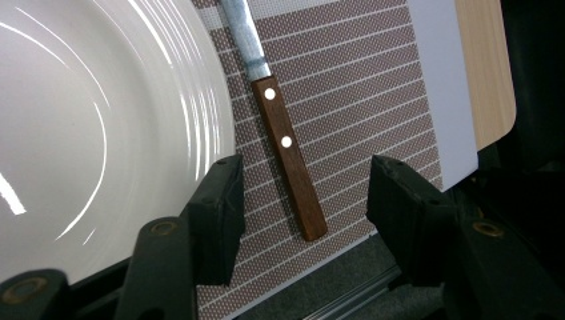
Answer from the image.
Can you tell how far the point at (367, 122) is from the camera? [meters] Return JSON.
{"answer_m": 0.193}
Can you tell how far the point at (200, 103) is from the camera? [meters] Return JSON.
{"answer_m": 0.122}
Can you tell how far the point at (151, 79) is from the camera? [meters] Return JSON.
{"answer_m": 0.119}
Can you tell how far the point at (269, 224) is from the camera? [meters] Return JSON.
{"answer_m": 0.173}
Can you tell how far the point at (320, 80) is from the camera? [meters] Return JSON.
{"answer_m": 0.177}
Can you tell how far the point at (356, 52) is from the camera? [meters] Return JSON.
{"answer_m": 0.186}
